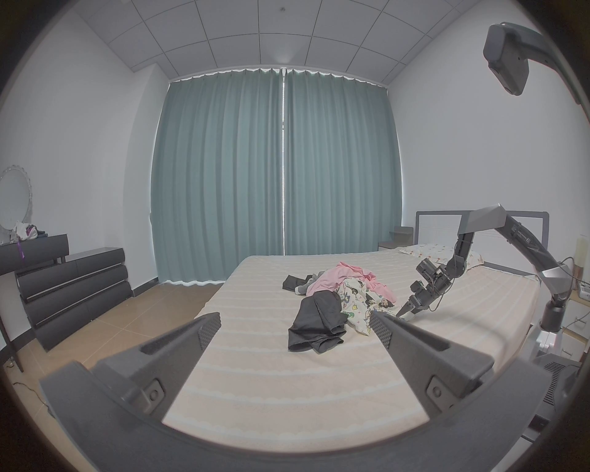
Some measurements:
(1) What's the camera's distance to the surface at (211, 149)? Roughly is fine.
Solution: The camera is separated from the surface at (211, 149) by 1.6 m.
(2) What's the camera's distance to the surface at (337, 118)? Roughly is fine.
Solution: The camera is separated from the surface at (337, 118) by 1.7 m.
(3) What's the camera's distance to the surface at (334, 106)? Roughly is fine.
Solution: The camera is separated from the surface at (334, 106) by 1.7 m.
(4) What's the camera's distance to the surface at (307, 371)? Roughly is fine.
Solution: The camera is separated from the surface at (307, 371) by 0.3 m.
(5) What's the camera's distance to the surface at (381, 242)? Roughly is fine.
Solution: The camera is separated from the surface at (381, 242) by 2.0 m.
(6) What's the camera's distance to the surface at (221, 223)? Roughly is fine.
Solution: The camera is separated from the surface at (221, 223) by 1.7 m.
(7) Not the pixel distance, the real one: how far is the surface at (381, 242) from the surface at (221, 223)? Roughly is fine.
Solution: In the real scene, the surface at (381, 242) and the surface at (221, 223) are separated by 2.0 m, point to point.
